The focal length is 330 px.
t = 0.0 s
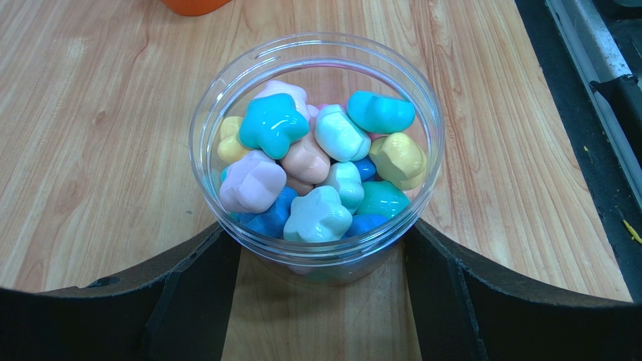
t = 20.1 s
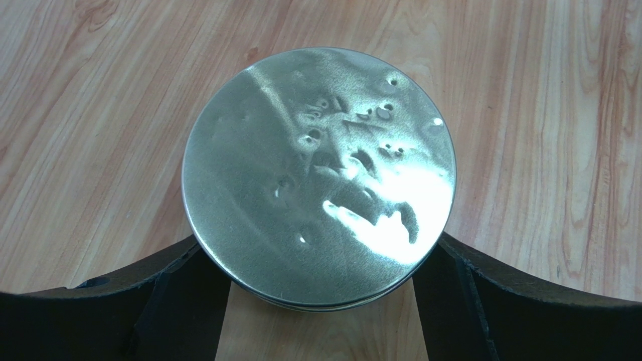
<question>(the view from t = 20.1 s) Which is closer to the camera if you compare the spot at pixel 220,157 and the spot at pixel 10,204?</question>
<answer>The spot at pixel 220,157.</answer>
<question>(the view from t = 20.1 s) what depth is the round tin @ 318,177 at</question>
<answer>92 millimeters.</answer>
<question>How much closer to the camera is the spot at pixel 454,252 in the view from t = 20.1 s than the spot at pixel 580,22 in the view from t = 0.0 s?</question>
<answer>118 millimeters.</answer>
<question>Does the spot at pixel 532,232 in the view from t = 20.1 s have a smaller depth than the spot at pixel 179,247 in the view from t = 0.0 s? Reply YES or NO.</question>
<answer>NO.</answer>
